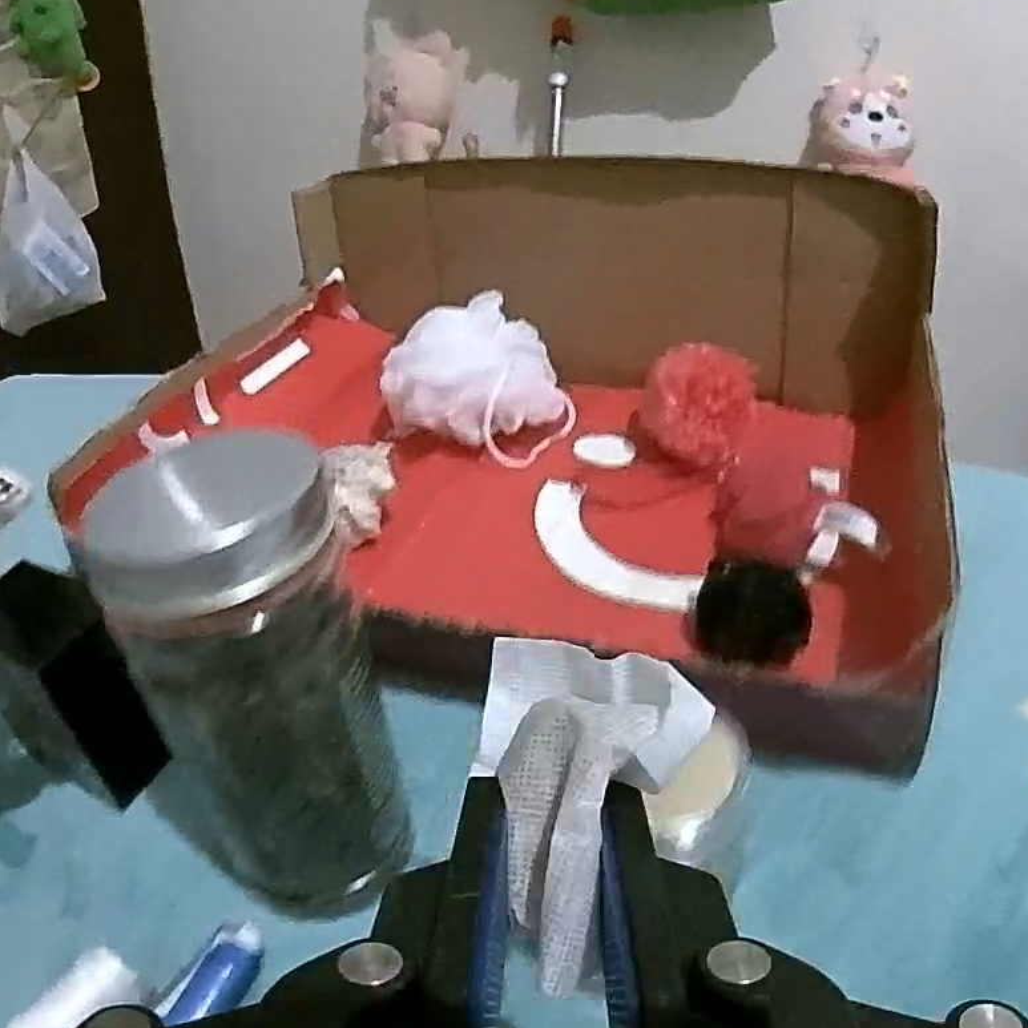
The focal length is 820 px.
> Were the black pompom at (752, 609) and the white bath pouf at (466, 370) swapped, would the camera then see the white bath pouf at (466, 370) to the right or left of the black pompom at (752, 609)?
right
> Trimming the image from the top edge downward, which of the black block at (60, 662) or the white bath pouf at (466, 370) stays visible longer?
the black block
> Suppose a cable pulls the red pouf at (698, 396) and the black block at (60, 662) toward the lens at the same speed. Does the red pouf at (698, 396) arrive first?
no
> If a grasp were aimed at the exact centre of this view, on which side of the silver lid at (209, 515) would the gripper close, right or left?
right
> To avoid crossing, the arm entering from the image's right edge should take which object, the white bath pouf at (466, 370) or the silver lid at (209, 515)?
the white bath pouf
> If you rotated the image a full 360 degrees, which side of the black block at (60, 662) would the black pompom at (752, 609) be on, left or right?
right
